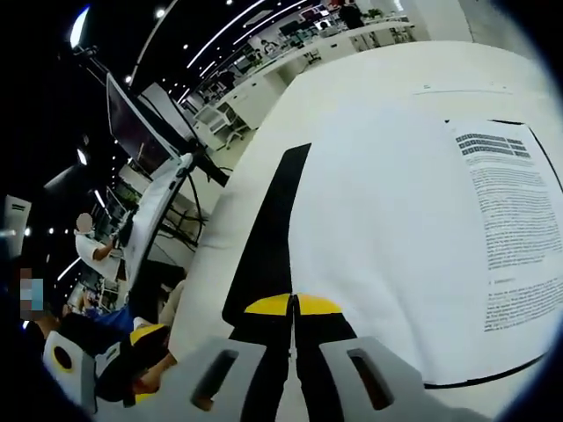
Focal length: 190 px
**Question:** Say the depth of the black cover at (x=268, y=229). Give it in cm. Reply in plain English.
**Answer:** 26.2 centimetres from the camera.

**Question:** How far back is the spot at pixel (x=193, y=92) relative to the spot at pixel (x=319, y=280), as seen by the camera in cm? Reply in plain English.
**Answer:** Close to 380.9 centimetres.

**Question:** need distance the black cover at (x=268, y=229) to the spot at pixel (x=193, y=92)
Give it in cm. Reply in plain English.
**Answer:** Close to 585.7 centimetres.

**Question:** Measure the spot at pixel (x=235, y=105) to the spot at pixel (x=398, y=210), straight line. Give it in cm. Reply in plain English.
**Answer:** Around 270.8 centimetres.

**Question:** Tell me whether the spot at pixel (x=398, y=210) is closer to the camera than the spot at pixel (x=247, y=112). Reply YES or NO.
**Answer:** YES.

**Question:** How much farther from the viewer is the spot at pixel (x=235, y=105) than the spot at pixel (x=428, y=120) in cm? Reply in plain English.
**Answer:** Roughly 201.6 centimetres.

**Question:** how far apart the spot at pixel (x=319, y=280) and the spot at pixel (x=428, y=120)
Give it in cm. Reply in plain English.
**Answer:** Around 27.1 centimetres, point to point.

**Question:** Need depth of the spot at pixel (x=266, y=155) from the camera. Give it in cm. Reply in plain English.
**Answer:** 39.5 centimetres, roughly.

